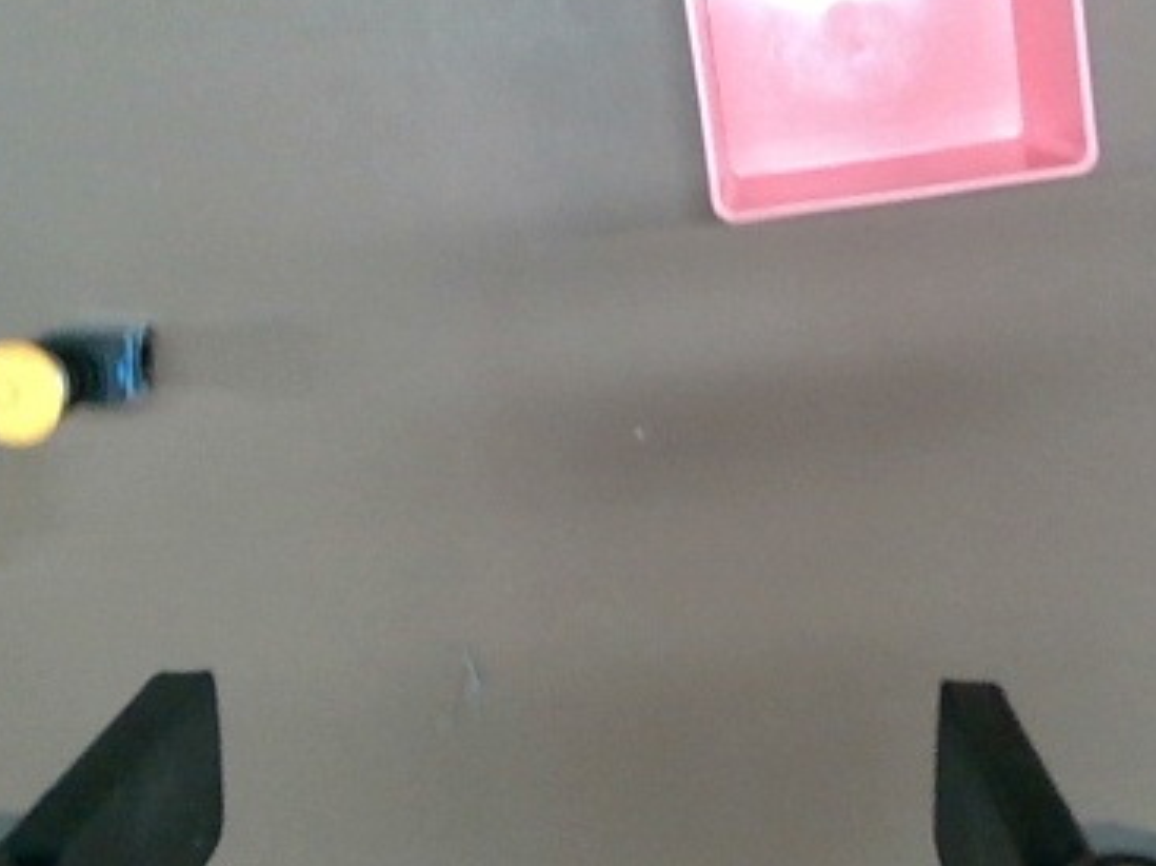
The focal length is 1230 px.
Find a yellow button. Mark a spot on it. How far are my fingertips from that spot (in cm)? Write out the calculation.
Where the fingertips would meet: pixel (591, 712), depth ~ 16.4 cm
Yellow button: pixel (14, 387), depth ~ 46.4 cm
Ahead = object depth - fingertip depth = 46.4 - 16.4 = 30.0 cm
Right of the fingertips ~ -24.0 cm
Down from the fingertips ~ -1.4 cm
Distance = sqrt(ahead**2 + right**2 + down**2) = sqrt(30.0**2 + (-24.0)**2 + (-1.4)**2) = 38.4 cm
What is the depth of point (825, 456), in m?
0.542
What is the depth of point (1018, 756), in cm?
12.8
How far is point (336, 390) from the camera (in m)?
0.542
